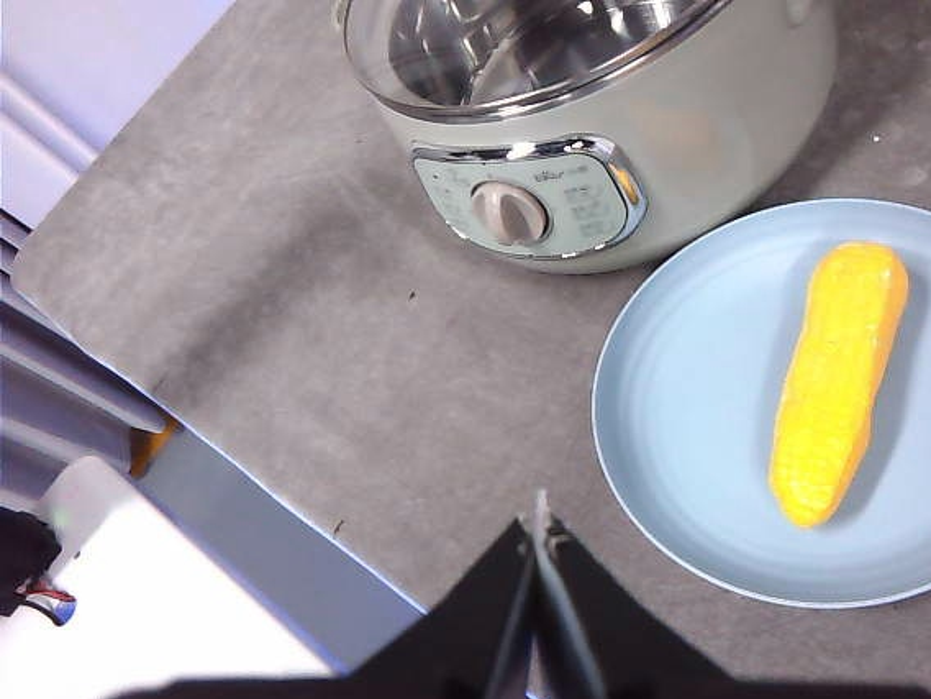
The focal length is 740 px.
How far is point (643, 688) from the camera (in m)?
0.067
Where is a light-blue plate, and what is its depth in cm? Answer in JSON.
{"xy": [689, 412], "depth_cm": 36.4}
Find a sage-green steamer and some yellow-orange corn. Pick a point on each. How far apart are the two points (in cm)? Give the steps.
Sage-green steamer: pixel (722, 148), depth ≈ 34.9 cm
Yellow-orange corn: pixel (840, 383), depth ≈ 30.8 cm
Difference in the image plane ≈ 11.7 cm
Depth difference = 34.9 - 30.8 = 4.1 cm
Straight-line distance = √(difference in the image plane² + depth difference²) = √(11.7² + 4.1²) = 12.4 cm
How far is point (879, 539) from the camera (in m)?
0.304
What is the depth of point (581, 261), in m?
0.390
